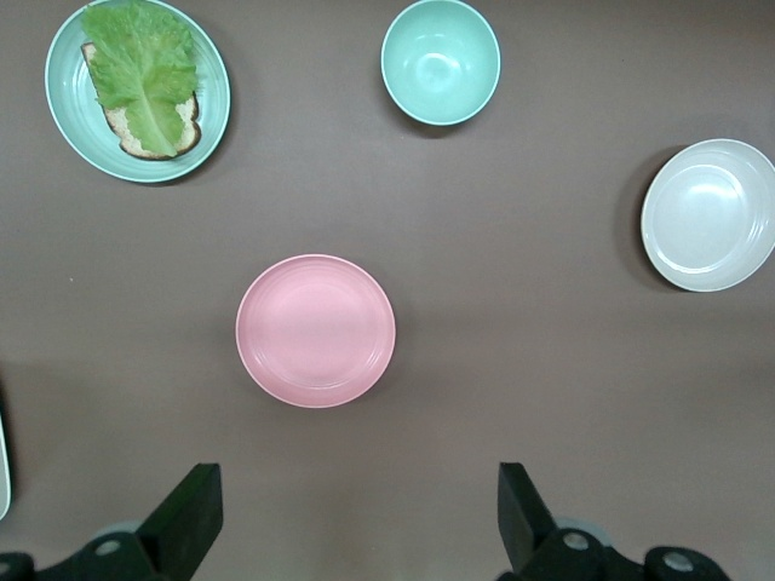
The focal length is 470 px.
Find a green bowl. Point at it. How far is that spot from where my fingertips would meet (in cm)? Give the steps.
Where the fingertips would meet: at (361, 473), depth ~ 16.4 cm
Green bowl: at (441, 59), depth ~ 55.4 cm
Ahead = object depth - fingertip depth = 55.4 - 16.4 = 39.0 cm
Right of the fingertips ~ 7.0 cm
Down from the fingertips ~ -34.2 cm
Distance = sqrt(ahead**2 + right**2 + down**2) = sqrt(39.0**2 + 7.0**2 + (-34.2)**2) = 52.3 cm
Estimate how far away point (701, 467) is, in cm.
68.7
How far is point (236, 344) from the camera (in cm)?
57.9
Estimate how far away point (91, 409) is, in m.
0.604
